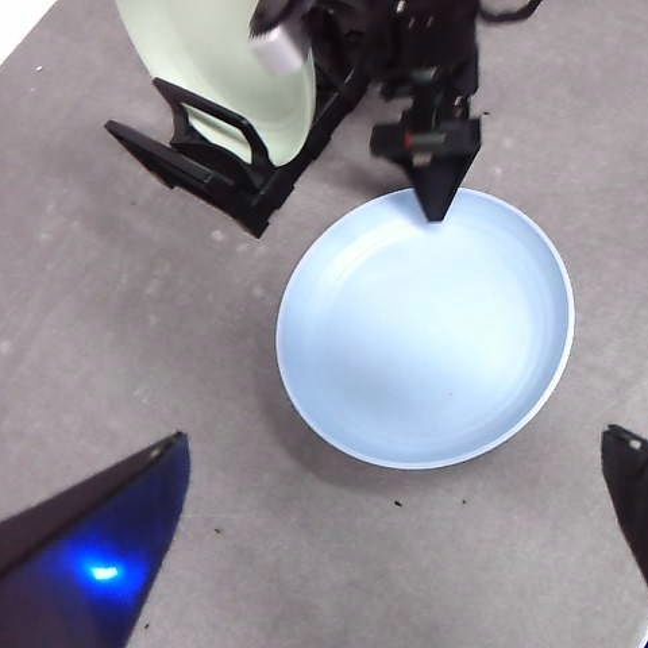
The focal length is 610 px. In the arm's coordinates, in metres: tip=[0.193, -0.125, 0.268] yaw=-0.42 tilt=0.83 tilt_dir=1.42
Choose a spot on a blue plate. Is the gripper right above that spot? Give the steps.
Blue plate: pixel (424, 334)
Spot straight below the gripper: (526, 550)
Offset right in the picture ~ -0.054 m
Offset up in the picture ~ 0.140 m
Picture right, in the arm's axes = (cos(yaw), sin(yaw)) = (cos(-0.42), sin(-0.42)) = (0.913, -0.408)
Picture up, in the arm's axes = (-sin(yaw), cos(yaw)) = (0.408, 0.913)
Move = offset right * picture right + offset up * picture up = -0.054 * (0.913, -0.408) + 0.140 * (0.408, 0.913) = (0.008, 0.150) m
Goal = tip + move = (0.193, -0.125) + (0.008, 0.150) = (0.201, 0.025) m
Length of the move = sqrt(0.008**2 + 0.150**2) = 0.150 m
Lined up (within 0.02 m)? 0.150 >= 0.02, so no
